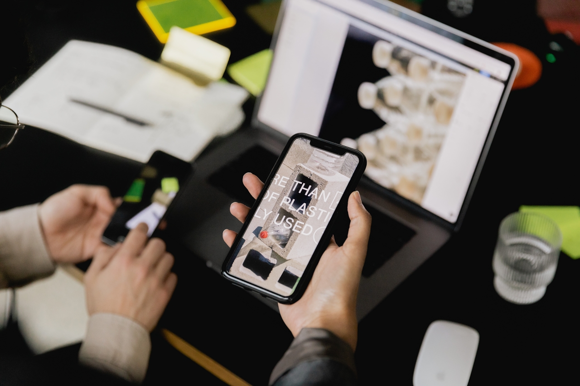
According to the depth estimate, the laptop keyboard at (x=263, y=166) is 29 inches from the camera.
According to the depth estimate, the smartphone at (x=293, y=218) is 22 inches from the camera.
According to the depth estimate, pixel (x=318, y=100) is 28 inches from the camera.
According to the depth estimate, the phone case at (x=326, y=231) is 22 inches from the camera.
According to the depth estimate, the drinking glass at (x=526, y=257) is 26 inches from the camera.
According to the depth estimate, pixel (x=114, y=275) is 26 inches from the camera.
